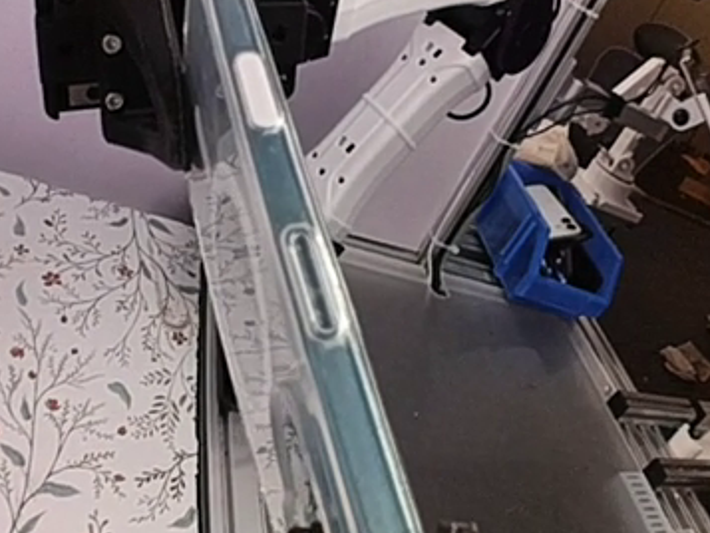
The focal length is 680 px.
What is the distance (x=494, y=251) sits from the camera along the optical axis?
946 millimetres

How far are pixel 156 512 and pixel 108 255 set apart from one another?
0.920 ft

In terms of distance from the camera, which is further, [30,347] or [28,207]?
[28,207]

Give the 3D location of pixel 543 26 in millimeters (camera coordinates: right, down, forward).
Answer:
(157, -198, 523)

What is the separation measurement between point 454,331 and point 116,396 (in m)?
0.415

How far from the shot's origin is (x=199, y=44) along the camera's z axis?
0.481 ft

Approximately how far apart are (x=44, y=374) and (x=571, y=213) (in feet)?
2.543

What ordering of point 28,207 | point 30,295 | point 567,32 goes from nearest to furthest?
1. point 30,295
2. point 28,207
3. point 567,32

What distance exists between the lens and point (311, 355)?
9.5 centimetres

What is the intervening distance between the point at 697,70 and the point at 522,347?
39.3 centimetres

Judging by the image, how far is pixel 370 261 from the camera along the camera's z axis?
831 millimetres

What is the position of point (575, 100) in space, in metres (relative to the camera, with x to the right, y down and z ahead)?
(0.262, -0.195, 0.757)

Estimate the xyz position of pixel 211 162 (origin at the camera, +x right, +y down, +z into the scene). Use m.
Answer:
(-0.032, -0.023, 0.147)

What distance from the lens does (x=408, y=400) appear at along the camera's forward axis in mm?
660

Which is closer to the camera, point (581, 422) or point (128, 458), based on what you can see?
point (128, 458)

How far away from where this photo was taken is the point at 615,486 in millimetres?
679

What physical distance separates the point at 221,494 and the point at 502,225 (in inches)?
23.34

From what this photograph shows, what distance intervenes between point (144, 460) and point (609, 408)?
0.571 m

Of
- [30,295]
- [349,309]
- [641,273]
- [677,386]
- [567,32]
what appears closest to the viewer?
[349,309]

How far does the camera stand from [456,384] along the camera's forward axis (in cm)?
71.3

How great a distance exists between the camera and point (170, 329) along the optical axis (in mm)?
599

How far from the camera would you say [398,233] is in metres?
0.858
